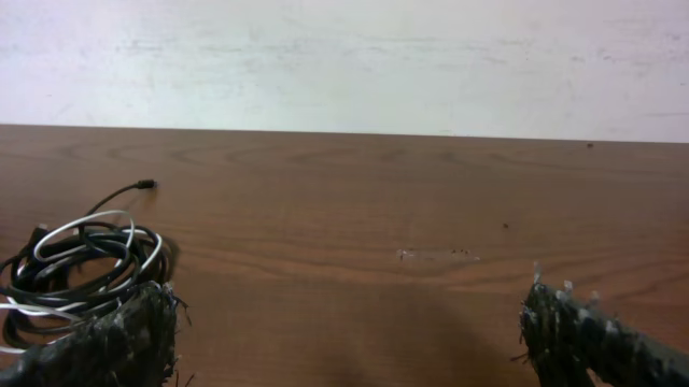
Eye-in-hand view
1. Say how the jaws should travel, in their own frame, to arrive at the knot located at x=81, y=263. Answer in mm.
left 257, down 135 and forward 206
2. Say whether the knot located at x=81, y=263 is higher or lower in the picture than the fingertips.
higher
